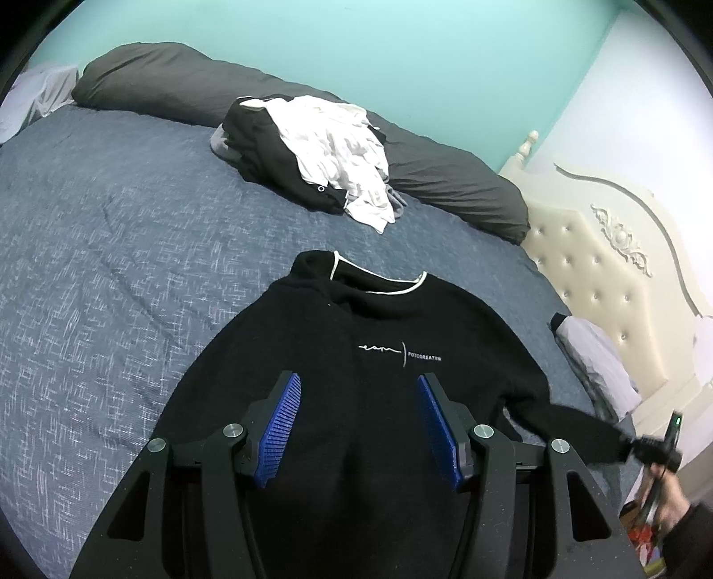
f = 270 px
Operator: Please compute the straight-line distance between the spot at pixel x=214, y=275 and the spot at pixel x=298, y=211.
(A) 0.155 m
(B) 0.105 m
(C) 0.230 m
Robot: C
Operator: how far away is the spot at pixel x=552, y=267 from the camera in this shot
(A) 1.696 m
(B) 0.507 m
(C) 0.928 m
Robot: C
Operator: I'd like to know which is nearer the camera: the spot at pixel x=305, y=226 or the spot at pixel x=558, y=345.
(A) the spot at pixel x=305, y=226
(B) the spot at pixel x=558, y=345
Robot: A
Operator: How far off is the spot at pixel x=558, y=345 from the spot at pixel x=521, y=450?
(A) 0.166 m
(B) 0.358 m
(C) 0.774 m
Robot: C
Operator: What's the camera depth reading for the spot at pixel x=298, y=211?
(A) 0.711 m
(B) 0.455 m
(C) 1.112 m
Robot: B
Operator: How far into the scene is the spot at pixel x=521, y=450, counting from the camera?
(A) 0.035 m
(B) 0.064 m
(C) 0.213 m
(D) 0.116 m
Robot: B
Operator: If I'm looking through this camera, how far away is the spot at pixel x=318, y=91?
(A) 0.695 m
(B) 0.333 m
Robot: A
